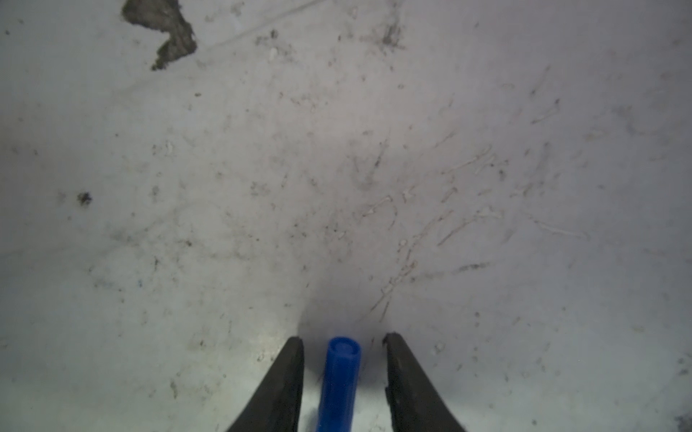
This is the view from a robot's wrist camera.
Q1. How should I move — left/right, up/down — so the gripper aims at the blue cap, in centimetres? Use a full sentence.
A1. Pointing the fingers straight at the blue cap calls for a shift of 0.1 cm left and 0.3 cm down.

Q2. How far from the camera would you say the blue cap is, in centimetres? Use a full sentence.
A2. In this image, the depth of the blue cap is roughly 8.9 cm.

